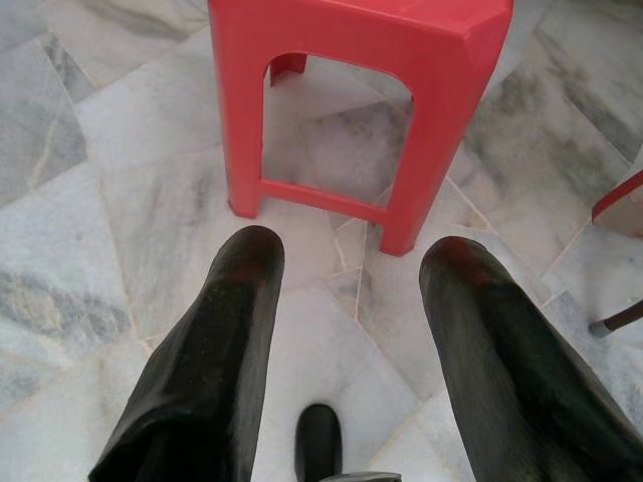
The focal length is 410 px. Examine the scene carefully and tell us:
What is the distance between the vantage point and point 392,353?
0.669 m

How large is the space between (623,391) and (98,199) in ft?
3.133

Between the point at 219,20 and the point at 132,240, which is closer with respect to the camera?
the point at 219,20

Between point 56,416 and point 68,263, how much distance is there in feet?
0.792

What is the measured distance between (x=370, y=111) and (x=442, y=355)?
805 millimetres

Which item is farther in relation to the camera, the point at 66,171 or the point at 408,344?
the point at 66,171

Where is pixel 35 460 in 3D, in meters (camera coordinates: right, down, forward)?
(-0.422, 0.317, 0.597)

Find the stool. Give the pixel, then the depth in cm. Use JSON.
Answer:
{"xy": [352, 60], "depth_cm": 37.0}

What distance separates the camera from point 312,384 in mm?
646

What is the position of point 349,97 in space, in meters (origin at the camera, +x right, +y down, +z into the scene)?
(0.046, -0.297, 0.850)

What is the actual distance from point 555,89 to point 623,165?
209 mm

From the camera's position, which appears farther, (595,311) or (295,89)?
(295,89)

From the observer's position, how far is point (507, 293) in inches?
2.89

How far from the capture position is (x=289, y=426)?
0.623 meters

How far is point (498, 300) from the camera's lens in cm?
7.2

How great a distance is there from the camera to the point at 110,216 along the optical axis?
28.71 inches

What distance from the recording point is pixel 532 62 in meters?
0.899

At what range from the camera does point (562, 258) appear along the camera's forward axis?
2.473 feet
